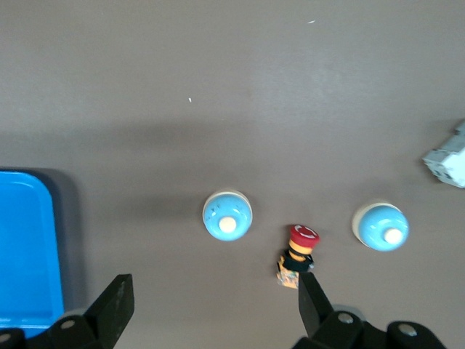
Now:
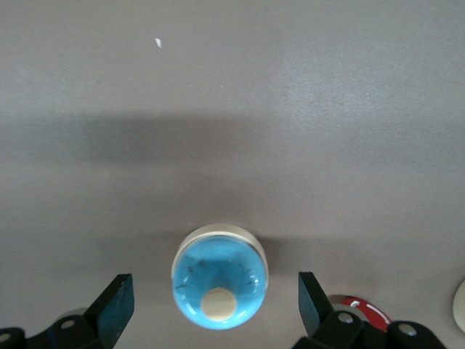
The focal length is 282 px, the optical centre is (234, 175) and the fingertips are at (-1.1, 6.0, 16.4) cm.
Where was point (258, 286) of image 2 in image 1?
[246, 218]
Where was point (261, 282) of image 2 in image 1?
[248, 216]
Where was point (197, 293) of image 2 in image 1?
[217, 220]
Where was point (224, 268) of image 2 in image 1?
[230, 208]
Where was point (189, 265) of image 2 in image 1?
[212, 207]
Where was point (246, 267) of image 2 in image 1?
[241, 209]
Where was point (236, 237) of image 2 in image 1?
[236, 195]
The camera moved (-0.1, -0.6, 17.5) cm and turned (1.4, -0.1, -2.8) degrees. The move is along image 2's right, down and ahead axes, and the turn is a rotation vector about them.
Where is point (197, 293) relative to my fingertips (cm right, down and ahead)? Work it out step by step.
In image 1: (217, 220)
Lens distortion: small
With the camera's turn undone = (217, 220) rotated by (-1.4, 0.1, 2.8) degrees = (215, 226)
Parallax in y = 226 - 293 = -67 px
Pixels from centre = 226 - 175 = 51 px
Depth = (focal length * move down - pixels from centre * move ahead) / parallax = (282 * (-0.6) - 51 * 17.5) / (-67) = (-169.2 - 892.5) / (-67) = -1061.7 / (-67) = 15.8 cm
Right of the camera = (x - centre x) * depth / focal length = (197 - 234) * 15.8 / 282 = -2.1 cm
Down from the camera = (y - centre y) * depth / focal length = (293 - 175) * 15.8 / 282 = 6.6 cm
Offset = (right, down, depth) - fingertips = (-2.1, 6.6, 15.8) - (-1.1, 6.0, 16.4) = (-1.0, 0.6, -0.6) cm
Between the fingers? yes
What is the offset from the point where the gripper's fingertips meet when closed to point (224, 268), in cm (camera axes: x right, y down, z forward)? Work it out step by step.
In image 1: (230, 208)
Lens distortion: small
With the camera's turn undone = (230, 208) rotated by (-1.4, 0.1, 2.8) degrees = (229, 215)
Parallax in y = 215 - 268 = -53 px
Pixels from centre = 215 - 175 = 40 px
Depth = (focal length * move down - pixels from centre * move ahead) / parallax = (282 * (-0.6) - 40 * 17.5) / (-53) = (-169.2 - 700) / (-53) = -869.2 / (-53) = 16.4 cm
Right of the camera = (x - centre x) * depth / focal length = (224 - 234) * 16.4 / 282 = -0.6 cm
Down from the camera = (y - centre y) * depth / focal length = (268 - 175) * 16.4 / 282 = 5.4 cm
Offset = (right, down, depth) - fingertips = (-0.6, 5.4, 16.4) - (-1.1, 6.0, 16.4) = (0.5, -0.6, 0.0) cm
Between the fingers? yes
